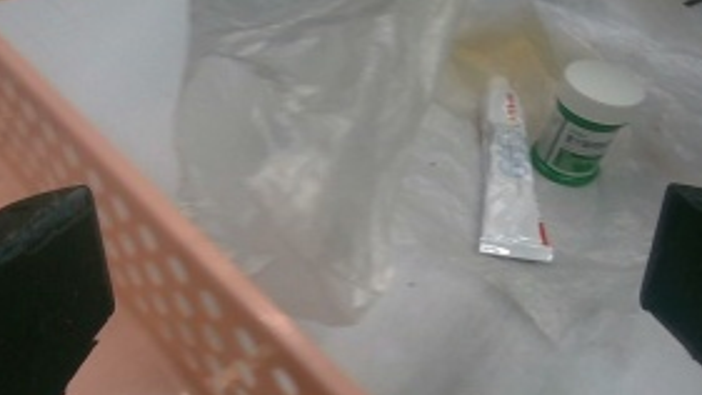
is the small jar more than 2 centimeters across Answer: yes
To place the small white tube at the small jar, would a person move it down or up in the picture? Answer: up
